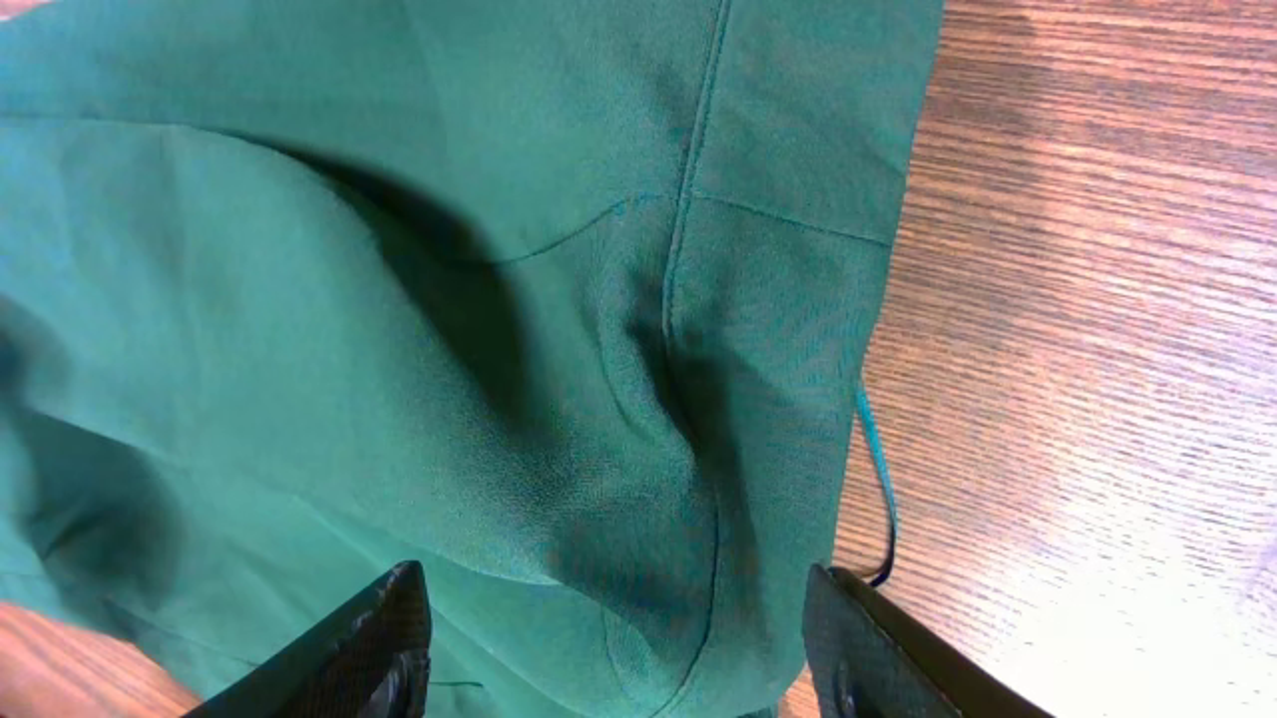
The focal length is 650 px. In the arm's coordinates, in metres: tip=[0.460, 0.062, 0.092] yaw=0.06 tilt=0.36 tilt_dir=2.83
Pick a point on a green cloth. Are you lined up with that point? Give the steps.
Green cloth: at (445, 250)
Spot straight below the gripper: (738, 404)
Gap right in the image ≈ -0.095 m
Gap up in the image ≈ 0.034 m
Image right, in the arm's axes = (cos(yaw), sin(yaw)) = (cos(0.06), sin(0.06)) = (0.998, 0.060)
Image up, in the arm's axes = (-sin(yaw), cos(yaw)) = (-0.060, 0.998)
Move = gap right * image right + gap up * image up = -0.095 * (0.998, 0.060) + 0.034 * (-0.060, 0.998) = (-0.097, 0.028) m
New position = tip + move = (0.460, 0.062) + (-0.097, 0.028) = (0.363, 0.090) m
Length of the move = sqrt((-0.097)^2 + 0.028^2) = 0.101 m
Lined up (within 0.02 m)? 0.101 >= 0.02, so no
